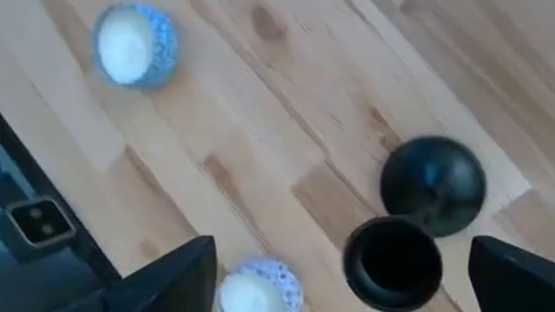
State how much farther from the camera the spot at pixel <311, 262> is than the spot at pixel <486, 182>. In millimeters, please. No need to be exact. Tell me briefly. My estimate is 54 millimeters.
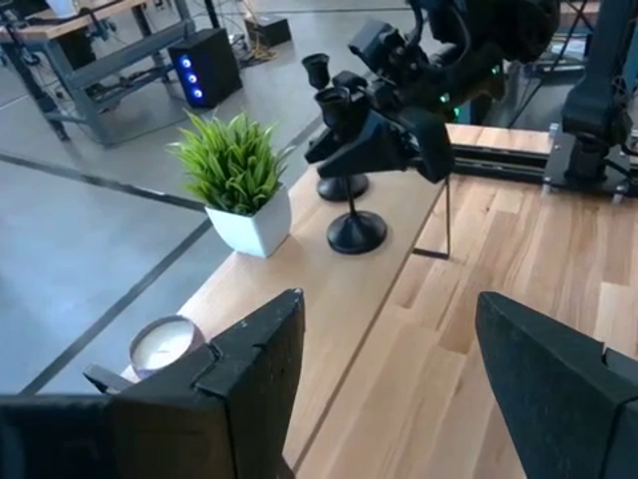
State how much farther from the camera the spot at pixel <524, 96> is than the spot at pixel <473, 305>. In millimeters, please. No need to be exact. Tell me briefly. My estimate is 2014 millimeters.
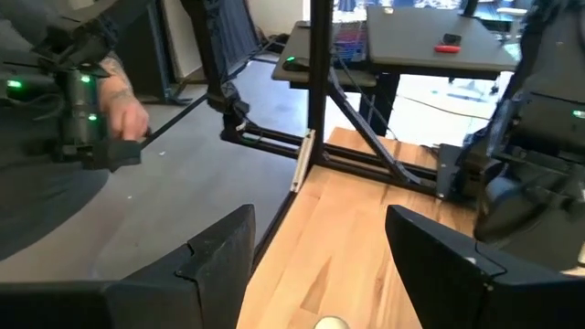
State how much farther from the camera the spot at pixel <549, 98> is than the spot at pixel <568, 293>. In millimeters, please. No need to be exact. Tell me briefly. My estimate is 231 millimeters.
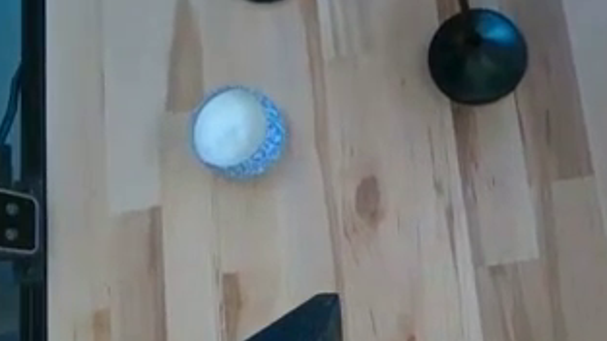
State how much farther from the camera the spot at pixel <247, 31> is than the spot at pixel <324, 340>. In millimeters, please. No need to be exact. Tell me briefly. My estimate is 413 millimeters.
